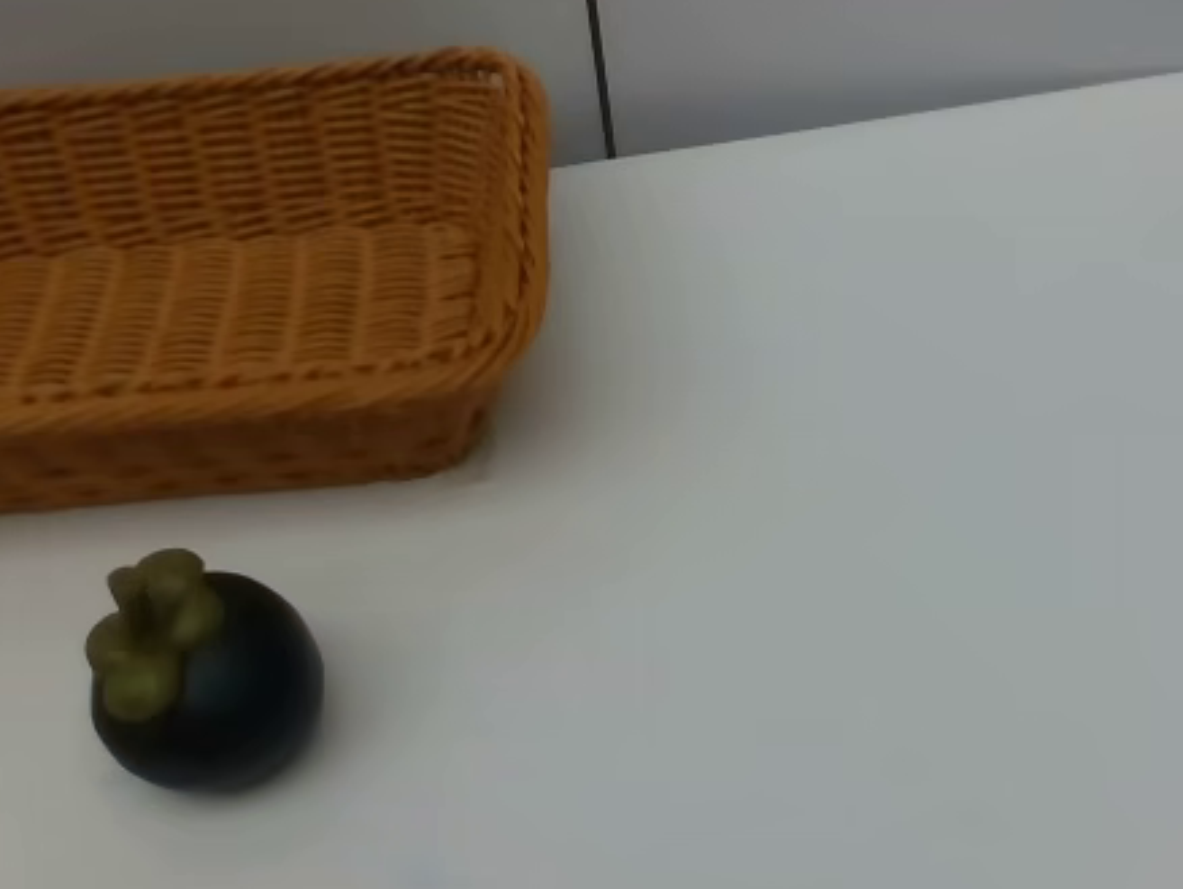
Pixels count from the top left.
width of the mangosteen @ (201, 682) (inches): 2.6
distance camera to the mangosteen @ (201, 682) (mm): 442
